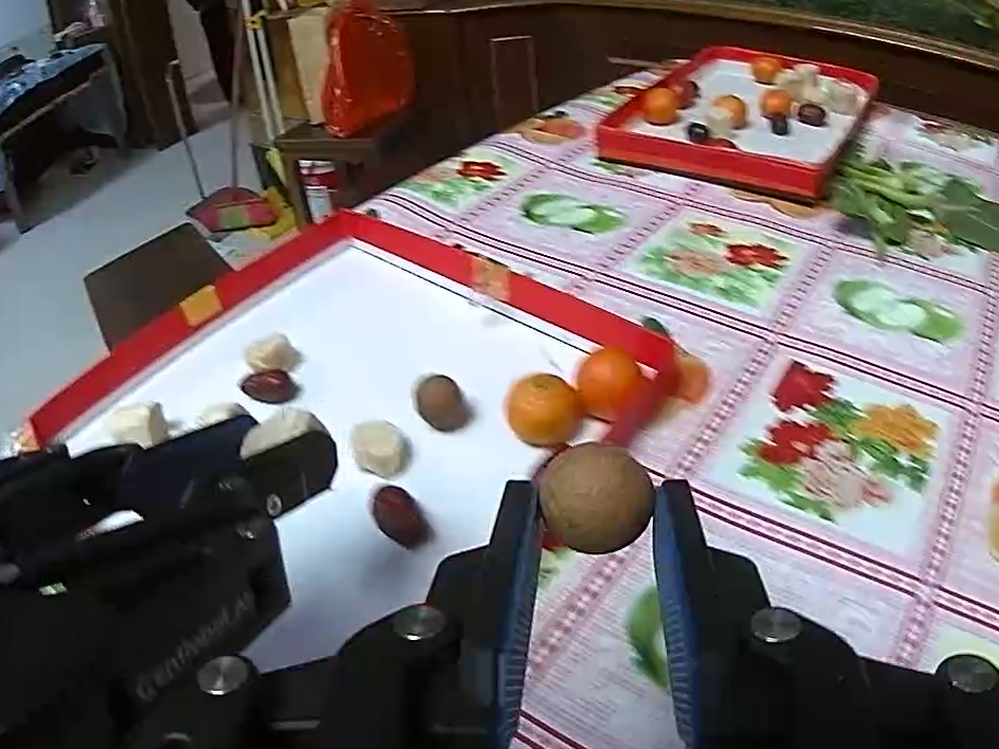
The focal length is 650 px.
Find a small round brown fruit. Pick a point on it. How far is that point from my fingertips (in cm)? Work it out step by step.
Where the fingertips would meet: pixel (596, 518), depth ≈ 12.9 cm
Small round brown fruit: pixel (596, 492), depth ≈ 11.1 cm
Forward = object depth - fingertip depth = 11.1 - 12.9 = -1.8 cm
Right of the fingertips ≈ 0.0 cm
Down from the fingertips ≈ -1.0 cm
Distance = √(forward² + right² + down²) = √((-1.8)² + 0.0² + (-1.0)²) = 2.1 cm
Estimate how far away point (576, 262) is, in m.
0.399
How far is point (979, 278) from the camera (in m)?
0.371
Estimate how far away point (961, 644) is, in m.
0.192
